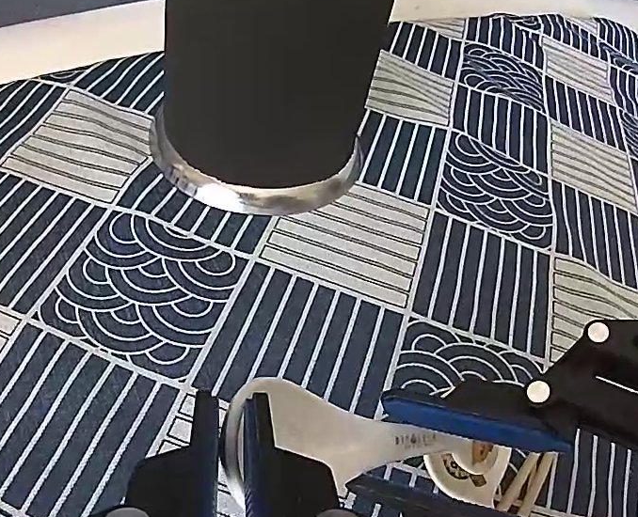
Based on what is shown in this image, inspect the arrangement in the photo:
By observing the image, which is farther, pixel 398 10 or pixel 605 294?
pixel 398 10

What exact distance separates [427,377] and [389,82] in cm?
21.7

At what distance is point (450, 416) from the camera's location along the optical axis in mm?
165

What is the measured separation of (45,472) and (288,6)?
7.83 inches

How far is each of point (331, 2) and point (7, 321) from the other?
0.19 metres

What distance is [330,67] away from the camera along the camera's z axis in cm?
23.9

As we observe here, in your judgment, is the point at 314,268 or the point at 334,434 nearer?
the point at 334,434

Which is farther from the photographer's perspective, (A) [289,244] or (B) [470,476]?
(A) [289,244]

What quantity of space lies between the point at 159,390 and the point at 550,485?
171mm

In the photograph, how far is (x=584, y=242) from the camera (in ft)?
1.07

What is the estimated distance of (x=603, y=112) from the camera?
0.44m

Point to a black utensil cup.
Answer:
[280, 18]

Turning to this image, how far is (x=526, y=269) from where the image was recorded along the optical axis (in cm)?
30.0

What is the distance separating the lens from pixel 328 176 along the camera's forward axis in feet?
0.97

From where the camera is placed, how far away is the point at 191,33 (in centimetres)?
23.0

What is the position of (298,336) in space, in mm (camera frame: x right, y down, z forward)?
(-8, 33, 246)

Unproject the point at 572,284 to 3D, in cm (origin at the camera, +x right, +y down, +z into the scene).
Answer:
(14.2, 1.4, 30.1)

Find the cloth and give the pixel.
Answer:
[3,333]

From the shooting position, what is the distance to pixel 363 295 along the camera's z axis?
0.875 ft
